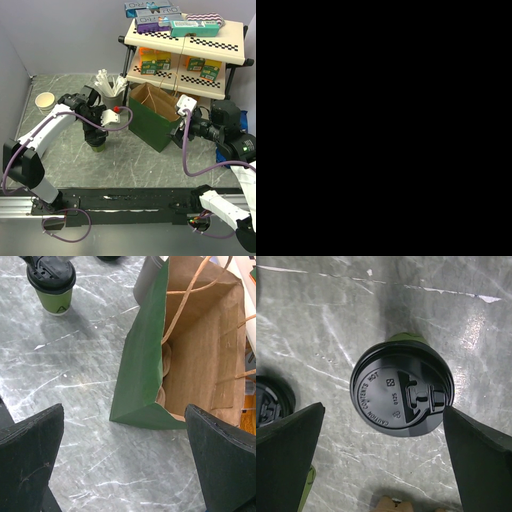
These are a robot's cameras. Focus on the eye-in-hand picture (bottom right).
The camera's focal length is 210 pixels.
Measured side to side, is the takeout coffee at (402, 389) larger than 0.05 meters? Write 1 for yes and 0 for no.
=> 1
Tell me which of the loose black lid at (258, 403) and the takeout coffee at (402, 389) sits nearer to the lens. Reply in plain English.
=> That would be the takeout coffee.
